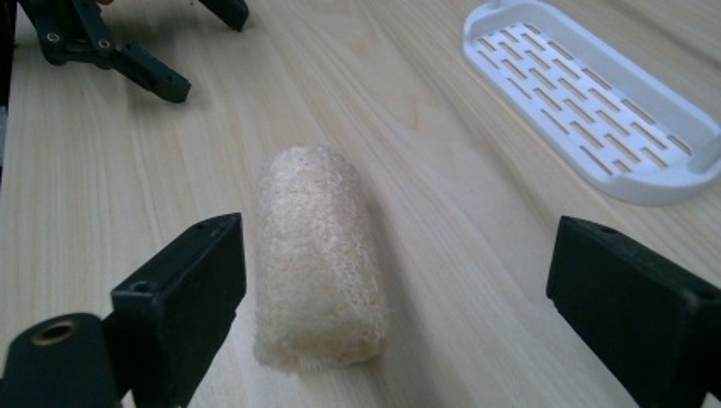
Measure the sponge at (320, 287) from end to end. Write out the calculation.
Actual size ≈ 8.8 cm
Edges: (320, 147), (320, 368)
Size in pixels = 368 - 147 = 221 px
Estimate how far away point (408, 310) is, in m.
0.162
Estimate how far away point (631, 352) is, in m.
0.070
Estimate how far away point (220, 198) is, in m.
0.204
